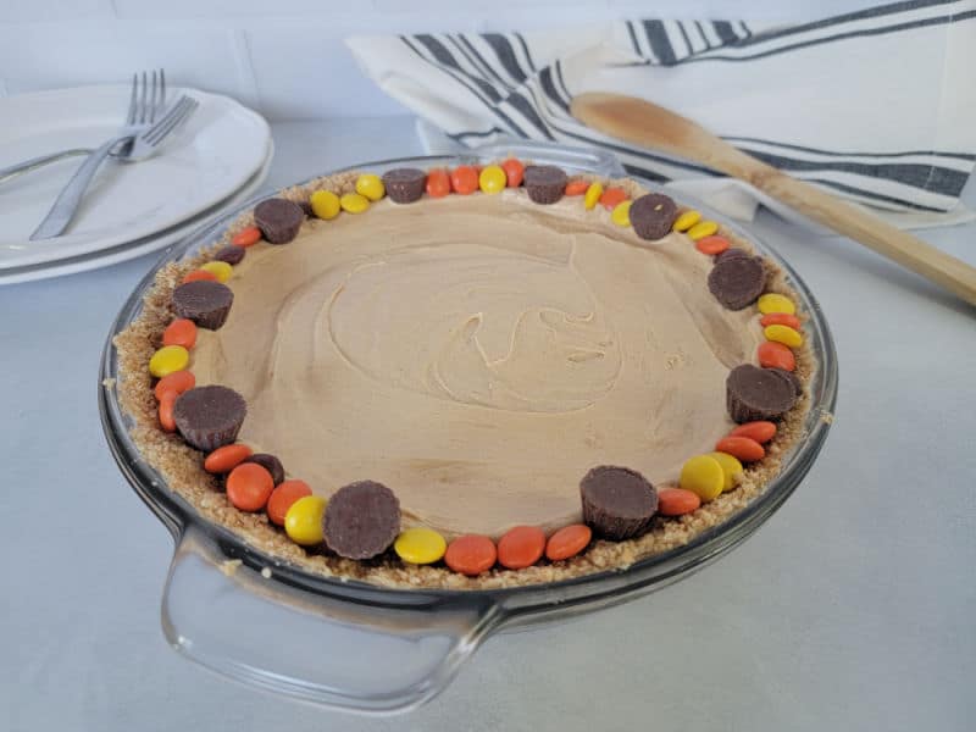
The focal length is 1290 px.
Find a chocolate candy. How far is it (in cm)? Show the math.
Position in the image: (361, 520)
Edges: (332, 549), (392, 491)
Size in the image = sqrt((392 - 332)^2 + (549 - 491)^2) = 83 px
True size ≈ 2.5 cm
Depth = focal length * true size / size in the image = 1290 * 2.5 / 83 = 38.9 cm
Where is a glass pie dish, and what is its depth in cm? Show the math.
Position in the image: (380, 619)
Edges: (166, 619), (831, 405)
Size in the image = sqrt((831 - 166)^2 + (619 - 405)^2) = 699 px
True size ≈ 20.5 cm
Depth = focal length * true size / size in the image = 1290 * 20.5 / 699 = 37.8 cm
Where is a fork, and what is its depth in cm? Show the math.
Position in the image: (129, 140)
Edges: (32, 240), (183, 95)
Size in the image = sqrt((183 - 32)^2 + (240 - 95)^2) = 209 px
True size ≈ 10.5 cm
Depth = focal length * true size / size in the image = 1290 * 10.5 / 209 = 64.8 cm
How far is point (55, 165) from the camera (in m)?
0.645
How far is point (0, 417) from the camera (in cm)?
50.6
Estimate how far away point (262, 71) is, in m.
0.708
